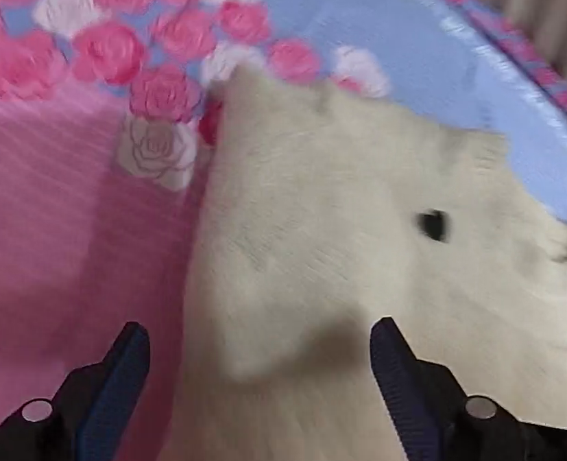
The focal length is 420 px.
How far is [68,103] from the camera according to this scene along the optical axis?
0.472 ft

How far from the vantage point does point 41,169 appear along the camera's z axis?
0.13m

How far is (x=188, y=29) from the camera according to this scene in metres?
0.18

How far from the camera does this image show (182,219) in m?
0.15

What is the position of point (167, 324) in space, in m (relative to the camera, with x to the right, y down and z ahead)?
(-0.040, 0.033, 0.139)

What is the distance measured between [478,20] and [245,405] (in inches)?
16.02

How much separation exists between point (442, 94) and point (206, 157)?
178 mm

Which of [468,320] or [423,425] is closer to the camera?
[423,425]

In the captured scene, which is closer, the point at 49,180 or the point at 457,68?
the point at 49,180

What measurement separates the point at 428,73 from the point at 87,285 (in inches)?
9.57

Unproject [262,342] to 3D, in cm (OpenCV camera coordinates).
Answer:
(-0.6, 3.7, 13.5)

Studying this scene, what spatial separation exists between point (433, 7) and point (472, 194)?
0.19 metres

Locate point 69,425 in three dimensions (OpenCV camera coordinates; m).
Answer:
(-0.040, 0.038, 0.067)

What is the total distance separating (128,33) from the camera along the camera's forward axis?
0.539ft

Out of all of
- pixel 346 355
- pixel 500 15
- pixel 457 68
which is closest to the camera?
pixel 346 355

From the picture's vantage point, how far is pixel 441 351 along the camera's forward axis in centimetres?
17.5

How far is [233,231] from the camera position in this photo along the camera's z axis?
143mm

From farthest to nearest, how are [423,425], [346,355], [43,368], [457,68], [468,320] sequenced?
[457,68]
[468,320]
[346,355]
[43,368]
[423,425]

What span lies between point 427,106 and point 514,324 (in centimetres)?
14.1

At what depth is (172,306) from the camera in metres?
0.14

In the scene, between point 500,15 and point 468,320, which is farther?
point 500,15

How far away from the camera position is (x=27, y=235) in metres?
0.12

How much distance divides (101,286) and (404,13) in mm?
271
